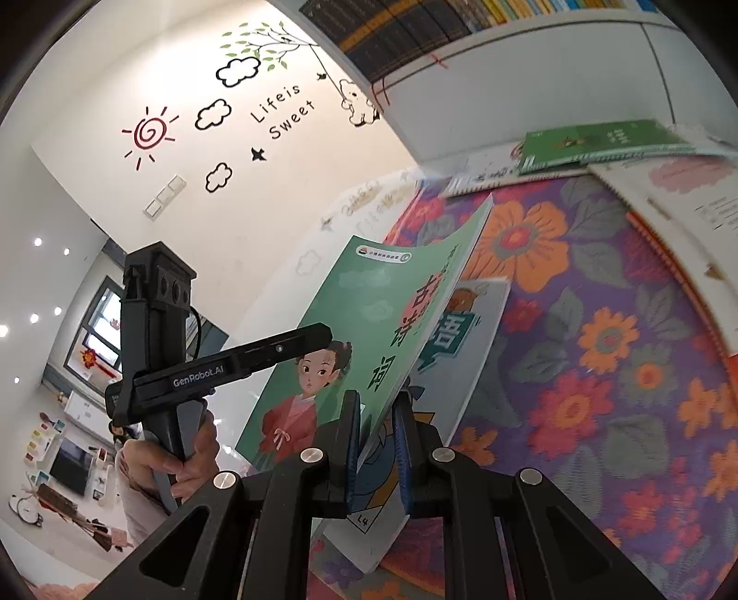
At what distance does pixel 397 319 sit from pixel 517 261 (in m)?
0.11

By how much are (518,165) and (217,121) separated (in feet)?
5.20

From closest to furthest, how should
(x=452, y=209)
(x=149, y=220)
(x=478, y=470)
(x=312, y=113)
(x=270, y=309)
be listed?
(x=478, y=470) < (x=452, y=209) < (x=270, y=309) < (x=149, y=220) < (x=312, y=113)

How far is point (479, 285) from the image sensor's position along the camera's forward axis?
0.20 metres

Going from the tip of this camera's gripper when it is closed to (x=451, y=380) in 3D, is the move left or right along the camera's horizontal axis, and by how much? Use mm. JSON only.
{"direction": "right", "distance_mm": 50}

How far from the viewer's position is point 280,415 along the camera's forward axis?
20.2 centimetres

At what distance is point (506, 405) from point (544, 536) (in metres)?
0.11

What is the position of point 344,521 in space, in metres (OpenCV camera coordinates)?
(-0.018, 0.126, 0.153)

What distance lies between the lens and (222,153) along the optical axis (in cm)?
114.3

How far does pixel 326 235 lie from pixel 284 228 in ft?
3.39

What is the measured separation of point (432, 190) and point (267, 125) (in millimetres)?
1492

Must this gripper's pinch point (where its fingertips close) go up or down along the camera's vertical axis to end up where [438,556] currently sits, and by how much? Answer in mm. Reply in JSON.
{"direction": "down", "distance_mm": 87}

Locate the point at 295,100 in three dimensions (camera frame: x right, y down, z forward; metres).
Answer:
(-0.474, -1.411, 1.308)

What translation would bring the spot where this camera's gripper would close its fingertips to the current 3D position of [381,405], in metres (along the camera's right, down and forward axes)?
(0.003, -0.004, -0.012)

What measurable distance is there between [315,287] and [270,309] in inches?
5.03

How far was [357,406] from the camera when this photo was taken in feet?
0.36

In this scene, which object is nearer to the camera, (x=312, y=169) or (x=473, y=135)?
(x=473, y=135)

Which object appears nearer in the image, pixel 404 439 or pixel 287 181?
pixel 404 439

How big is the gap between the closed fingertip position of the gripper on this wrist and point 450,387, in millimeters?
66

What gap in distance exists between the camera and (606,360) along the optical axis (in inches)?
4.70

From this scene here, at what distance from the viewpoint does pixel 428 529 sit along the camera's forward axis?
0.13 m

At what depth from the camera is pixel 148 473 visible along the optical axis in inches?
5.70

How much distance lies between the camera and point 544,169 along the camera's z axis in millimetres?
230

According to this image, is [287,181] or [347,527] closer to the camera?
[347,527]

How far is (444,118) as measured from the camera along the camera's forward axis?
375 millimetres

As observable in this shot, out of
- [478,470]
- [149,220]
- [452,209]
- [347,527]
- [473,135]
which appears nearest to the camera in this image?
[478,470]

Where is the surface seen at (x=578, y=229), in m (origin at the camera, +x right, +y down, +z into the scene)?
(0.167, -0.079, 0.175)
